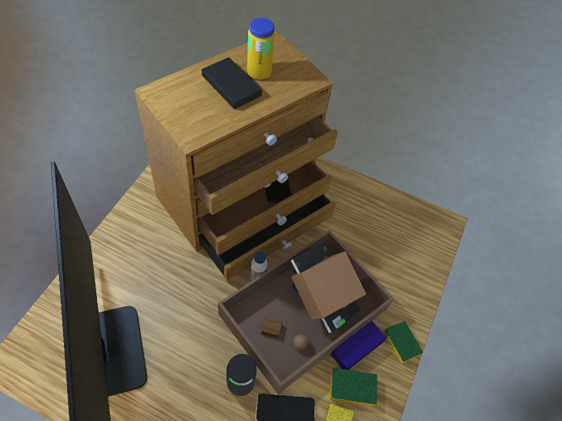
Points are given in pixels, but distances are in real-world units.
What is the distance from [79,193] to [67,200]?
138.3 cm

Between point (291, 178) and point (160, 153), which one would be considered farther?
point (291, 178)

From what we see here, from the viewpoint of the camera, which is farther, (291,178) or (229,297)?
(291,178)

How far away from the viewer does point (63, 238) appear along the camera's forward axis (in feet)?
3.265

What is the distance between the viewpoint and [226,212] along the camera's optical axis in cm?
143.4

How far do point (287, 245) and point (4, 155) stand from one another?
1774mm

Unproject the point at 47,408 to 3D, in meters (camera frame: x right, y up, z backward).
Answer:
(-0.553, -0.469, -1.208)

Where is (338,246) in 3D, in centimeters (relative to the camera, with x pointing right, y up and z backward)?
(16.1, -10.0, -144.9)

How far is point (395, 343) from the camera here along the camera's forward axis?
52.98 inches

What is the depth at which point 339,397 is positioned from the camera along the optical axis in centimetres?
125.3

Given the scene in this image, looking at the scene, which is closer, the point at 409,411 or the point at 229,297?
the point at 229,297

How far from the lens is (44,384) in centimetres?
123.8

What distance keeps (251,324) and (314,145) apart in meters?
0.499

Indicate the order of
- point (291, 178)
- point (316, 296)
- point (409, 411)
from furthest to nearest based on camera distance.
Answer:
point (409, 411) > point (291, 178) > point (316, 296)

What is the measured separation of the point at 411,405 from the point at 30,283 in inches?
64.40

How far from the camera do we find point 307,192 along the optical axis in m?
1.423

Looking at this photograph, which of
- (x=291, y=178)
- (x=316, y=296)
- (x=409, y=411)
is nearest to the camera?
(x=316, y=296)

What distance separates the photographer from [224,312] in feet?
4.275

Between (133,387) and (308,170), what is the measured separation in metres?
0.758

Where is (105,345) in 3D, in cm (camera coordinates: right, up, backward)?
(-44.3, -34.1, -129.2)

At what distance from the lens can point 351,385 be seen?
1.272 meters

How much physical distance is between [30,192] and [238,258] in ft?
4.878

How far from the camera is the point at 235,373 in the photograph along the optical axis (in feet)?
3.835
